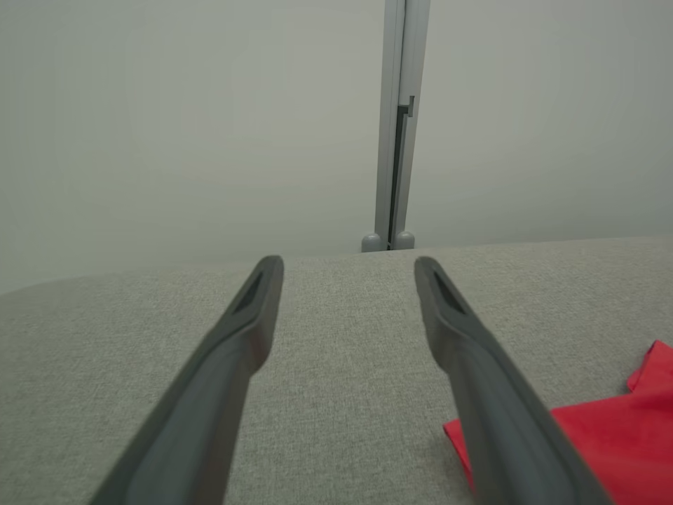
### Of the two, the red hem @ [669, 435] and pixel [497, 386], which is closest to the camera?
Pixel [497, 386] is the nearer one.

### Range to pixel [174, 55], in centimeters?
About 51.3 centimeters.

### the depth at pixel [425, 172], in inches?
I'd say 25.2 inches.

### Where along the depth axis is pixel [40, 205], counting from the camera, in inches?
24.4 inches.

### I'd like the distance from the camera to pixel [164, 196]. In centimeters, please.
Pixel [164, 196] sits about 62.7 centimeters away.

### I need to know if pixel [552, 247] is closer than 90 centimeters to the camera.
yes

